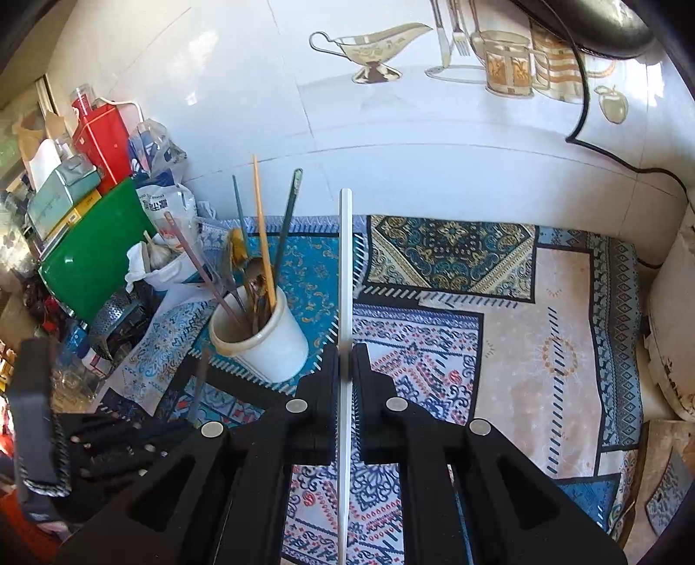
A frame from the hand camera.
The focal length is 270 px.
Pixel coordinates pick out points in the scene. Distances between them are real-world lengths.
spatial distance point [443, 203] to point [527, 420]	27.9cm
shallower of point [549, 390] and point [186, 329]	point [549, 390]
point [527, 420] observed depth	19.8cm
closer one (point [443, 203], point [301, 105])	point [301, 105]
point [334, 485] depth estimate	21.0cm
